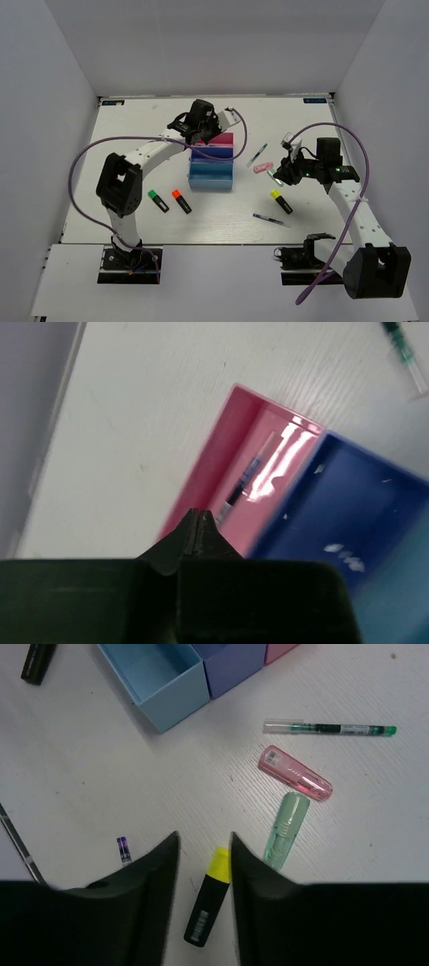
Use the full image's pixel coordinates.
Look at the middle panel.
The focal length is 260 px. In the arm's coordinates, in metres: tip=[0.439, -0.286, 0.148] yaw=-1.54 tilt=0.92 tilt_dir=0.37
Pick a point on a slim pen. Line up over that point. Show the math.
Slim pen: pixel (243, 484)
Spot straight below the gripper: (254, 498)
Offset right in the picture ≈ -0.013 m
Offset up in the picture ≈ 0.014 m
Picture right, in the arm's axes = (cos(yaw), sin(yaw)) = (cos(-1.54), sin(-1.54)) = (0.031, -1.000)
Picture up, in the arm's axes = (-sin(yaw), cos(yaw)) = (1.000, 0.031)
Move = offset right × picture right + offset up × picture up = -0.013 × (0.031, -1.000) + 0.014 × (1.000, 0.031) = (0.014, 0.013) m
New position = tip + move = (0.439, -0.286) + (0.014, 0.013) = (0.453, -0.273) m
Length of the move = √(0.014² + 0.013²) = 0.019 m
Lined up already (within 0.02 m)? 0.019 < 0.02, so yes
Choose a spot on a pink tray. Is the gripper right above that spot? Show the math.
Pink tray: pixel (214, 456)
Spot straight below the gripper: (254, 498)
Offset right in the picture ≈ -0.028 m
Offset up in the picture ≈ 0.040 m
Picture right, in the arm's axes = (cos(yaw), sin(yaw)) = (cos(-1.54), sin(-1.54)) = (0.031, -1.000)
Picture up, in the arm's axes = (-sin(yaw), cos(yaw)) = (1.000, 0.031)
Move = offset right × picture right + offset up × picture up = -0.028 × (0.031, -1.000) + 0.040 × (1.000, 0.031) = (0.039, 0.029) m
New position = tip + move = (0.439, -0.286) + (0.039, 0.029) = (0.478, -0.257) m
Length of the move = √(0.039² + 0.029²) = 0.049 m
Lined up (within 0.02 m)? 0.049 ≥ 0.02, so no
